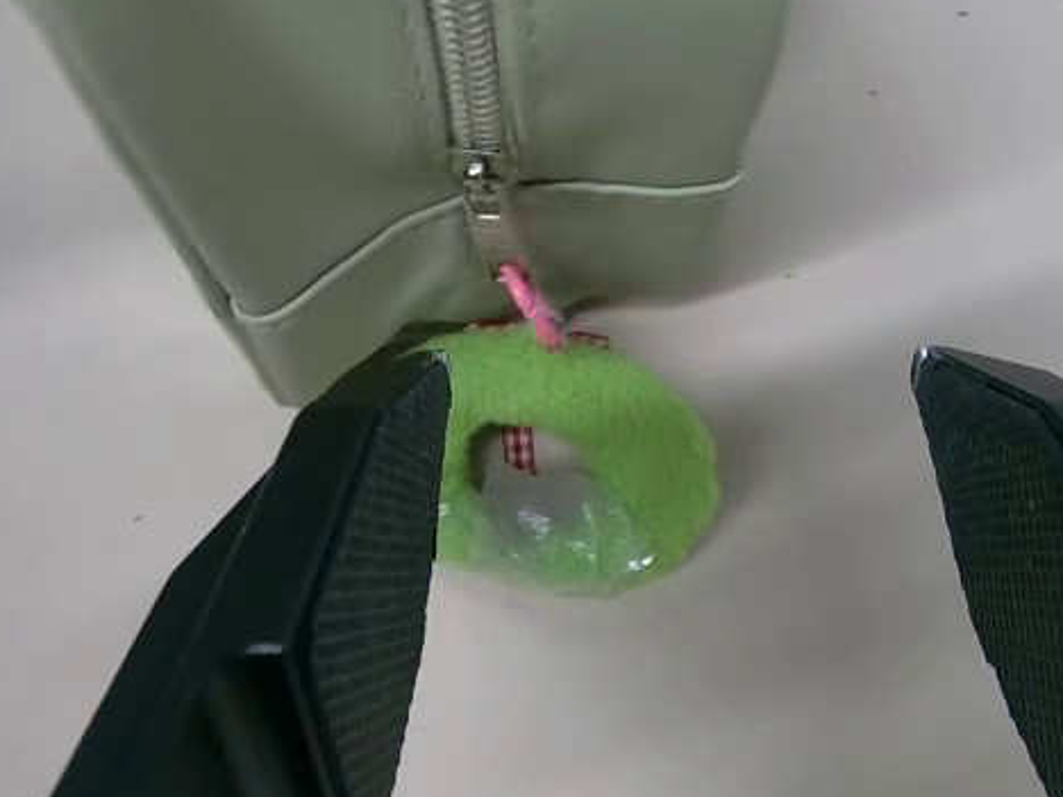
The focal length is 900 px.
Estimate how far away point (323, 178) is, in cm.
13.6
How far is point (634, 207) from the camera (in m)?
0.170
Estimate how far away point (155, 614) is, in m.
0.062
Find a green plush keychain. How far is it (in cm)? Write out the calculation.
Location: (646, 450)
Edge pixels: (567, 345), (583, 592)
Size in the image = sqrt((583 - 567)**2 + (592 - 345)**2) = 248 px
Real size ~ 4.7 cm
Distance from the camera = focal length * real size / size in the image = 900 * 4.7 / 248 = 17.1 cm
